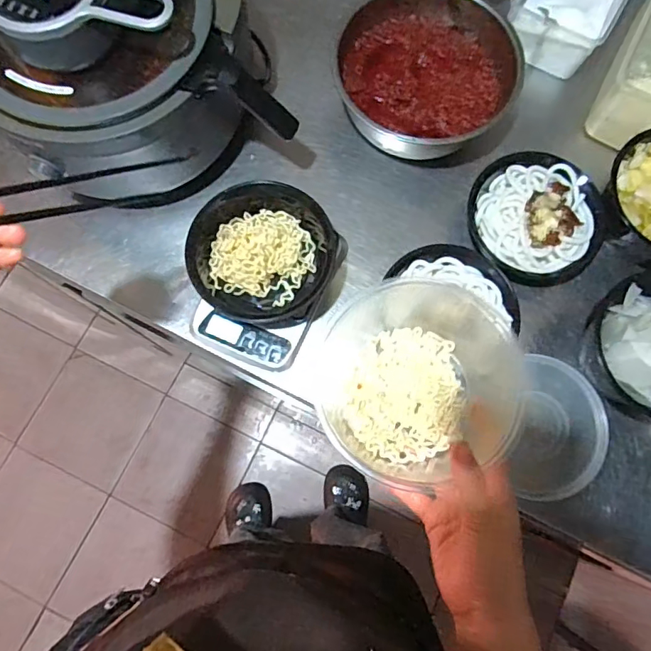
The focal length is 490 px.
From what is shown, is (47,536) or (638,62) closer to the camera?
(638,62)

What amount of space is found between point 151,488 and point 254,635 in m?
1.228

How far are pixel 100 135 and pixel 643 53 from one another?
2.545 ft

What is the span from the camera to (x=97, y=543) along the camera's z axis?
1355mm

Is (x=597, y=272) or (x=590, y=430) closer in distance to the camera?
(x=590, y=430)

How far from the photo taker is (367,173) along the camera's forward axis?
0.691 metres

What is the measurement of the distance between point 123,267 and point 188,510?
73.4cm

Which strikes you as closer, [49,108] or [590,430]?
[49,108]

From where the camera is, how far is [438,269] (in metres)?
0.612

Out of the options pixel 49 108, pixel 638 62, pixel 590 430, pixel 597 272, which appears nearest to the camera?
pixel 49 108

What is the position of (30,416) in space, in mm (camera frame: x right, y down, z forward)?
(-837, 257, 1407)

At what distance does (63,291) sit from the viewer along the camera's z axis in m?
1.431

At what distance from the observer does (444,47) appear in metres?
0.681

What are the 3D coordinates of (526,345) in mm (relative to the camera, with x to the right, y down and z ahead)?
(259, 26, 631)

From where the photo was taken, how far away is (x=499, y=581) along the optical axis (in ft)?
1.159

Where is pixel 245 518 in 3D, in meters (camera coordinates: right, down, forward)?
(-0.209, 0.504, 1.292)

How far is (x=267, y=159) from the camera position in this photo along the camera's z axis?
692mm

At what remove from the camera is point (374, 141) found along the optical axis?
2.255 feet

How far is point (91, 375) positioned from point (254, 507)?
0.610 m

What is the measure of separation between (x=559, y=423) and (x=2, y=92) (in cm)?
72.6

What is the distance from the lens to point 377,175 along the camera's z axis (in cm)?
69.0

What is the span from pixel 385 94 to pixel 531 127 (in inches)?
10.00

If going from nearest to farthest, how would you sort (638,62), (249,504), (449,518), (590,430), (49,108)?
(449,518), (49,108), (590,430), (638,62), (249,504)
